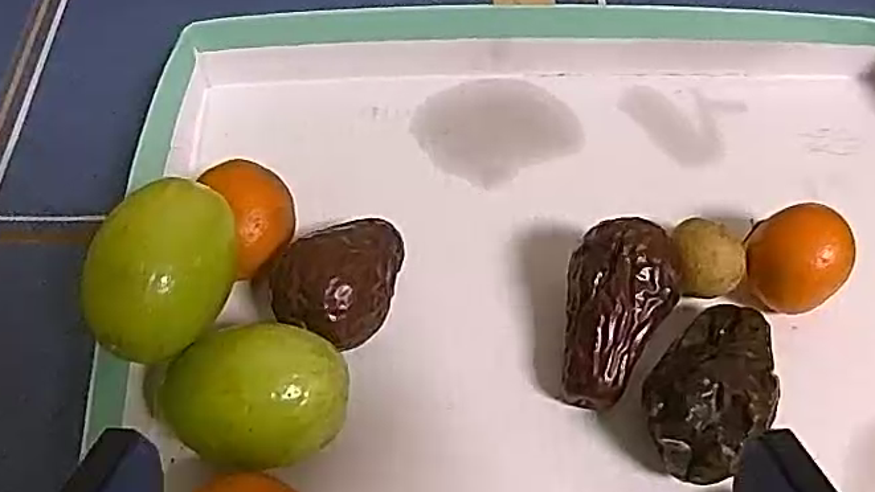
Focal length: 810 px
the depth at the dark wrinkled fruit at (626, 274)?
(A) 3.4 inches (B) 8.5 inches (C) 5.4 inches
B
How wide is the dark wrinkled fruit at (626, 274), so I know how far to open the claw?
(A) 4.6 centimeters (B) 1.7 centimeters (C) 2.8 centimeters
C
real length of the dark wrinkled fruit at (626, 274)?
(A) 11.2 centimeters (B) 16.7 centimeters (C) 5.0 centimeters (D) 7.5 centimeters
C
